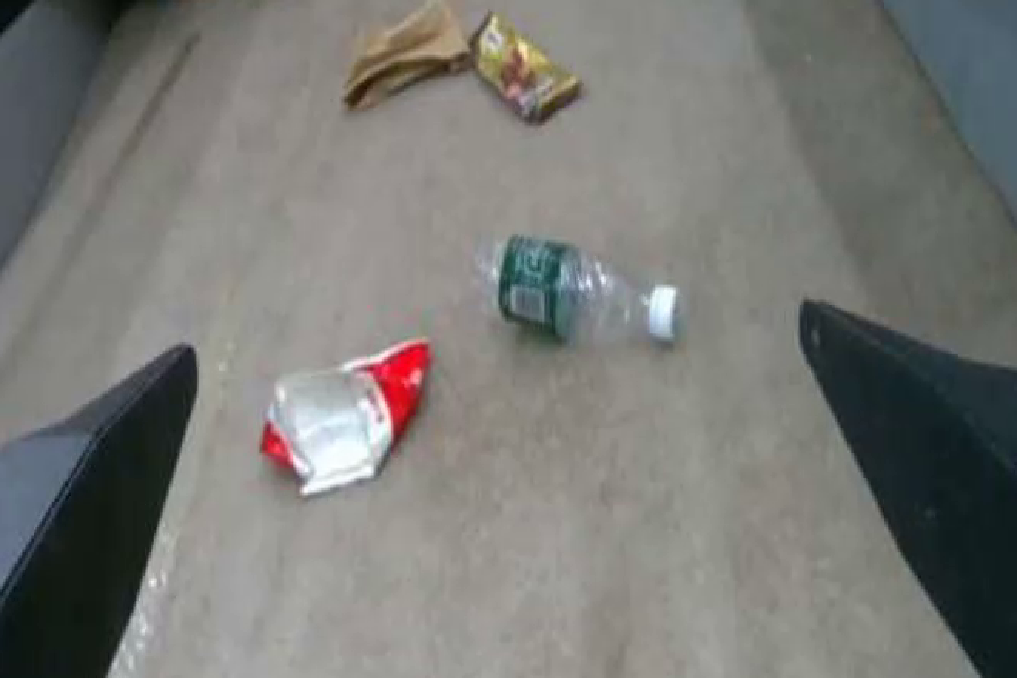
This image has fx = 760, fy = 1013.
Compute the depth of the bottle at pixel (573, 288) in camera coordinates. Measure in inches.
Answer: The depth is 25.3 inches.
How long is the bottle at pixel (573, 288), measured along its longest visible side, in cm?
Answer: Probably 17.6 centimetres.
